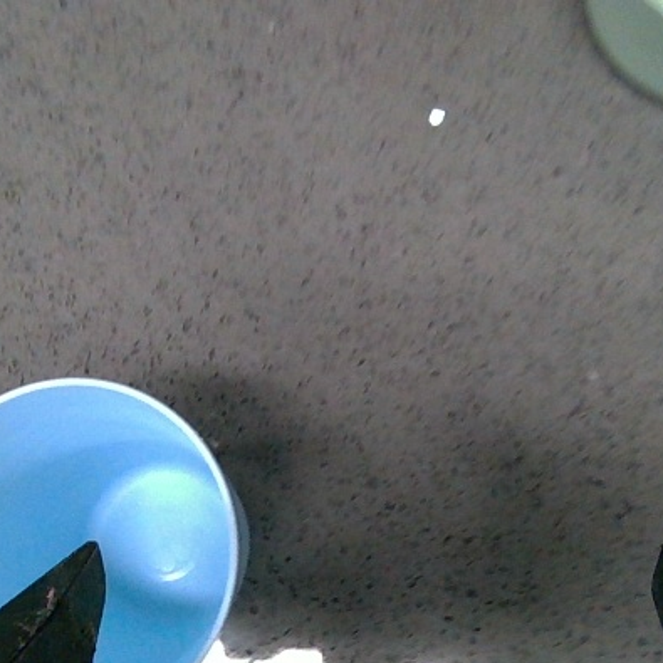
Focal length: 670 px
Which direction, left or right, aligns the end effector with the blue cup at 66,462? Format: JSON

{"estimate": "left"}

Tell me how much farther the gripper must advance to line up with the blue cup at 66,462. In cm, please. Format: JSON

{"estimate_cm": 8.4}

